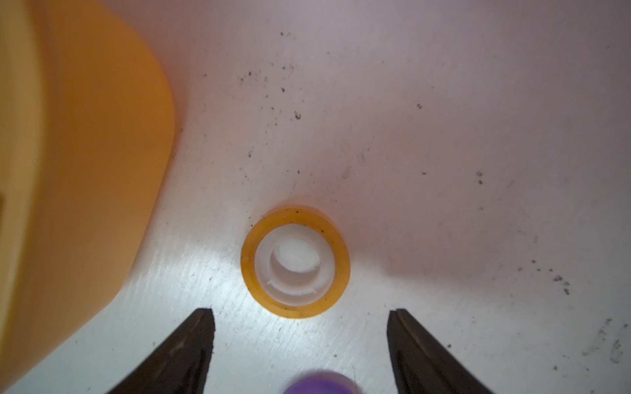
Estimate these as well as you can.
### Camera-to-yellow tape roll range? (in centimeters)
Depth: 11 cm.

### In this image, is the yellow tape roll narrower than 7 cm? Answer yes or no.
Yes.

